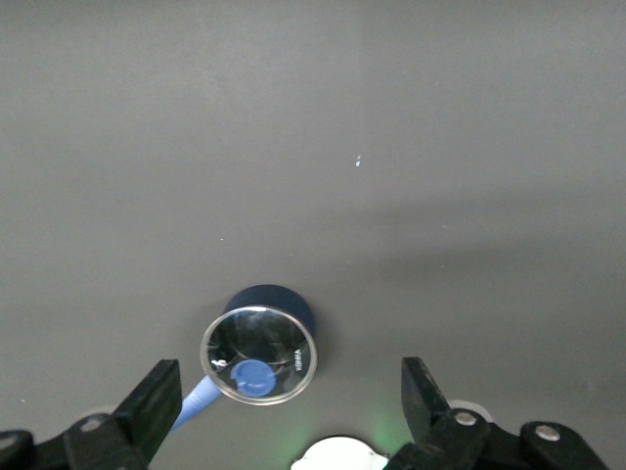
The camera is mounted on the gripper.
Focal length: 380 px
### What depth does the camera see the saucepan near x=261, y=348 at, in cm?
55.3 cm

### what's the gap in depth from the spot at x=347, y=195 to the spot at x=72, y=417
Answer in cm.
14.1 cm

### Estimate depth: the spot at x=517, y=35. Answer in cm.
49.2 cm

